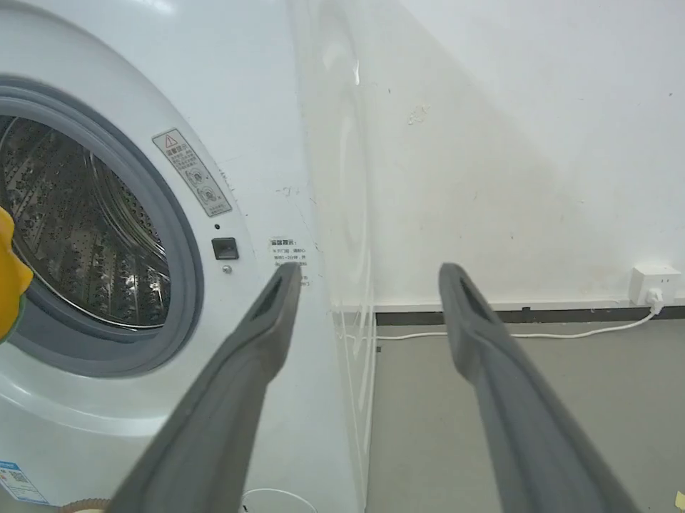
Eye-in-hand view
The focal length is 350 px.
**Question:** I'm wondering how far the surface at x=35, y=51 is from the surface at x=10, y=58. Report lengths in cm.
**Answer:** They're about 2.8 cm apart.

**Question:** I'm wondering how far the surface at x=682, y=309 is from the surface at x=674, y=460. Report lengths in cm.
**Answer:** They're about 46.6 cm apart.

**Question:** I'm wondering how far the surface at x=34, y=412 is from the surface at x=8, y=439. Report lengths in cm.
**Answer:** They're about 10.7 cm apart.

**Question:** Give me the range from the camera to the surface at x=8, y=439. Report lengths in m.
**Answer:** Estimated at 0.512 m.

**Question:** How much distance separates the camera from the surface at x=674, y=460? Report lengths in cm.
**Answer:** Around 54.4 cm.

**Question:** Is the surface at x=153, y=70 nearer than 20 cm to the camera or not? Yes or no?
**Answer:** no

